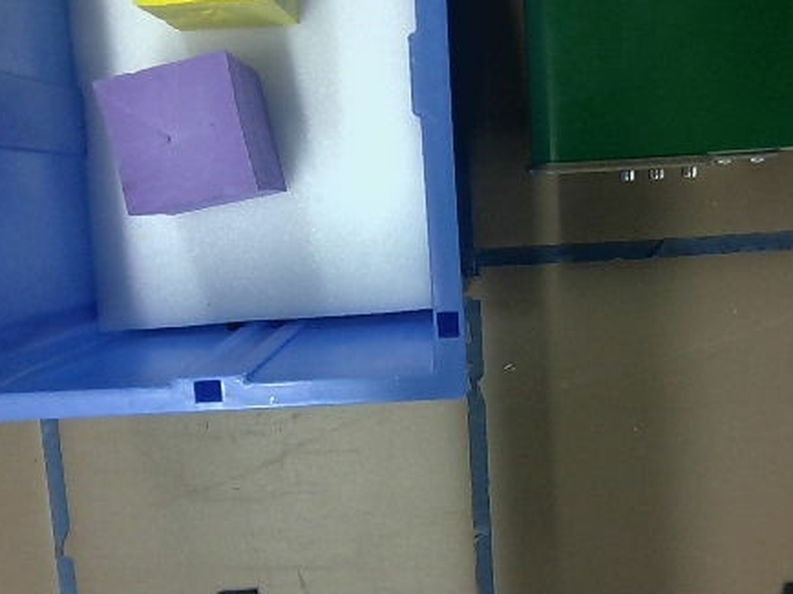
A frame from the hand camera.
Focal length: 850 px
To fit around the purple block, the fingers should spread 71 millimetres.
